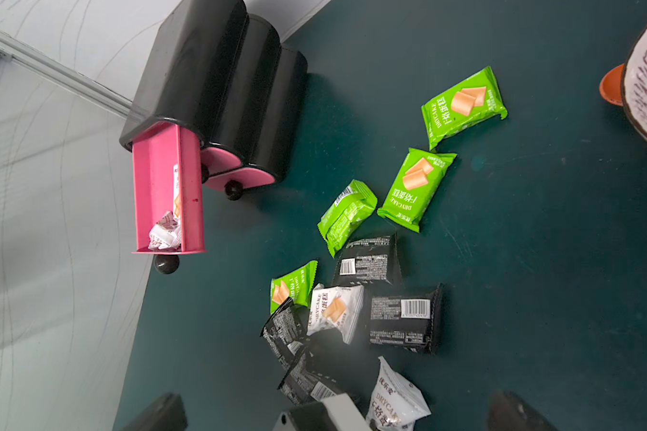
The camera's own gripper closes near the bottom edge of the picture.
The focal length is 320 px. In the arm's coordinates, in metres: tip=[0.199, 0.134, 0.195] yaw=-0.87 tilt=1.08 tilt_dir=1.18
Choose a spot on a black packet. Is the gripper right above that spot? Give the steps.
Black packet: pixel (404, 322)
Going straight down, the gripper lands at: (509, 406)
Error right in the picture ≈ -0.068 m
Error up in the picture ≈ 0.061 m
Picture right, in the arm's axes = (cos(yaw), sin(yaw)) = (cos(-0.87), sin(-0.87)) = (0.645, -0.764)
Picture up, in the arm's axes = (-sin(yaw), cos(yaw)) = (0.764, 0.645)
Move = error right · picture right + error up · picture up = -0.068 · (0.645, -0.764) + 0.061 · (0.764, 0.645) = (0.003, 0.091) m
Target = tip + move = (0.199, 0.134) + (0.003, 0.091) = (0.202, 0.225) m
Distance to move = √(0.003² + 0.091²) = 0.091 m
Lined up (within 0.02 m)? 0.091 ≥ 0.02, so no
